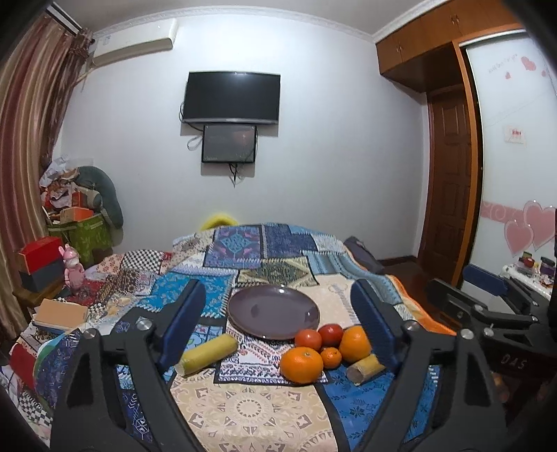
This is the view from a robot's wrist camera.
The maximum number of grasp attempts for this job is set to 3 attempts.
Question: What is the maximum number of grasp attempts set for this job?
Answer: The maximum is set to 3 attempts.

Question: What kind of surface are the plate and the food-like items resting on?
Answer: They are resting on a patchwork cloth with a variety of patterns.

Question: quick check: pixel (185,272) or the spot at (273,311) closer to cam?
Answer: The spot at (273,311)

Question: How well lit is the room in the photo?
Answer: The room is brightly and fairly evenly lit.

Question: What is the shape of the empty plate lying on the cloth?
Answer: The empty plate is round.

